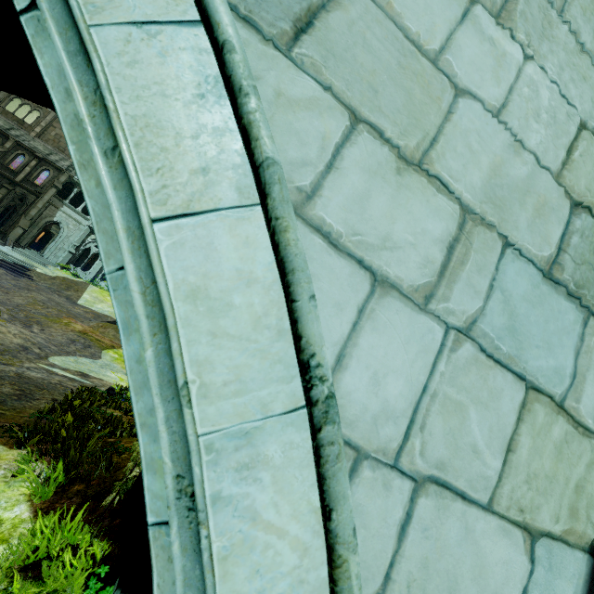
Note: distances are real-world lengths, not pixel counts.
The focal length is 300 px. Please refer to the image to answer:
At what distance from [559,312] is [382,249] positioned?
2.71ft

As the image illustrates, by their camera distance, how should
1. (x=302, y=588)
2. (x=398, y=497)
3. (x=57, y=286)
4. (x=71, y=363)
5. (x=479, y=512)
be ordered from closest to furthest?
(x=302, y=588) → (x=398, y=497) → (x=479, y=512) → (x=71, y=363) → (x=57, y=286)

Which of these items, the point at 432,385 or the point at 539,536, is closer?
the point at 432,385

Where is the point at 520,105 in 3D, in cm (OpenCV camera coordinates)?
(92, -79, 122)

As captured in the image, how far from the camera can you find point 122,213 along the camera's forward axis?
2.54 ft

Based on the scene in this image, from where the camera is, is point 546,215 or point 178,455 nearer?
point 178,455

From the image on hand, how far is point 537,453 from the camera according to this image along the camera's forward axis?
1.06m

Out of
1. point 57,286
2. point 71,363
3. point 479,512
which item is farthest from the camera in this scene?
point 57,286

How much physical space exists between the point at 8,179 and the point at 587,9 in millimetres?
41640

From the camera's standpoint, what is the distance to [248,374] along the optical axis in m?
0.76

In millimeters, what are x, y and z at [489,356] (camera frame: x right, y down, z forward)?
(681, 212, 1050)

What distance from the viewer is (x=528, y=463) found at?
104cm

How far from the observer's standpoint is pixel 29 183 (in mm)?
29719

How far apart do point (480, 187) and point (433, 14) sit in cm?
68

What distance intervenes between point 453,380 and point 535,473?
485 mm

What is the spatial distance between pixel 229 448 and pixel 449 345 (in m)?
0.76

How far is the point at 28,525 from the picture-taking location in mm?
3350

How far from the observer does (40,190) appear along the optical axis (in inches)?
1179

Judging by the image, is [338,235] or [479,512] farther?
[479,512]

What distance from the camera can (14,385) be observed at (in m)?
7.56

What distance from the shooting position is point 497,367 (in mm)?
1051

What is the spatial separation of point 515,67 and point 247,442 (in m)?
1.74

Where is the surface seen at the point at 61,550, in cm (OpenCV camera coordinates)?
(-259, 279, 327)
